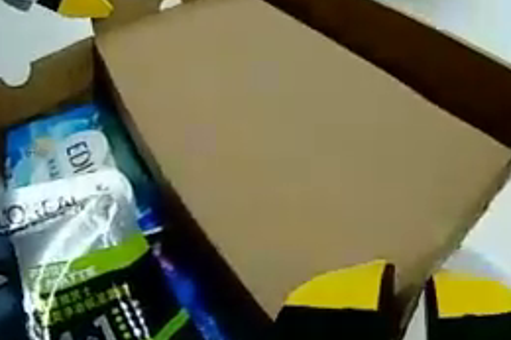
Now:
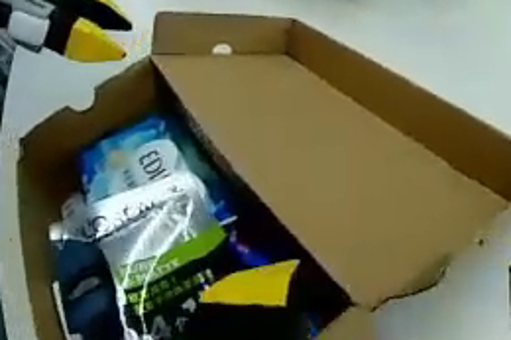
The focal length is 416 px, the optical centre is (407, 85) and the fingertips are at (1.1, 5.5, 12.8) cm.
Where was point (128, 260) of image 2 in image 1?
[41, 261]
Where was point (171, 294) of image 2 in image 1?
[82, 307]
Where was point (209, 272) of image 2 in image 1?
[126, 287]
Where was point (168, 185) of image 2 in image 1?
[93, 181]
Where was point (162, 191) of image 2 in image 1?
[86, 187]
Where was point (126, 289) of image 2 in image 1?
[36, 294]
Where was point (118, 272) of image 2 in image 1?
[28, 273]
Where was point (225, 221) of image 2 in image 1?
[149, 230]
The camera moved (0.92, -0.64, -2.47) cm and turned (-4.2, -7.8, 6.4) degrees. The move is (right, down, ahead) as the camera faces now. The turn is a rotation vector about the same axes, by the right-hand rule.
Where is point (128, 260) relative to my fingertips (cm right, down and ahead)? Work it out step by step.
Match in image 1: (41, 261)
Lens distortion: too large to triangulate
Depth ≈ 18.5 cm
Right of the camera ≈ -16.1 cm
Down from the camera ≈ 10.2 cm
Offset = (right, down, depth) − fingertips = (-16.1, 10.2, 18.5) − (1.1, 5.5, 12.8) = (-17.2, 4.7, 5.7) cm
Would closing now pinch that exact spot? no
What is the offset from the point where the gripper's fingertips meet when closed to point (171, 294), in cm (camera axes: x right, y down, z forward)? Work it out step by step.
Match in image 1: (82, 307)
Lens distortion: too large to triangulate
Depth ≈ 17.3 cm
Right of the camera ≈ -12.5 cm
Down from the camera ≈ 11.0 cm
Offset = (right, down, depth) − fingertips = (-12.5, 11.0, 17.3) − (1.1, 5.5, 12.8) = (-13.6, 5.5, 4.5) cm
Would closing now pinch that exact spot? no
